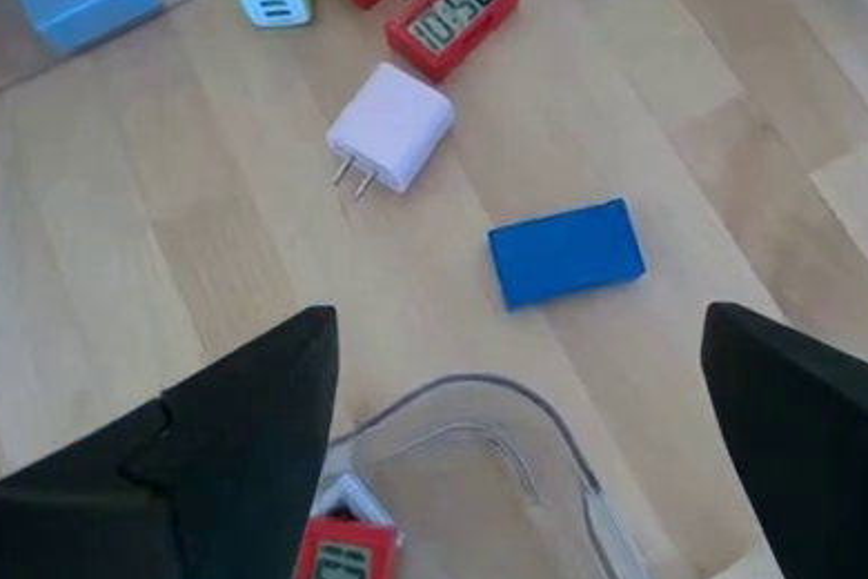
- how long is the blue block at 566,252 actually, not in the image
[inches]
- Roughly 2.5 inches.
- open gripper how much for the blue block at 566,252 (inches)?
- About 1.4 inches, judging by the image.
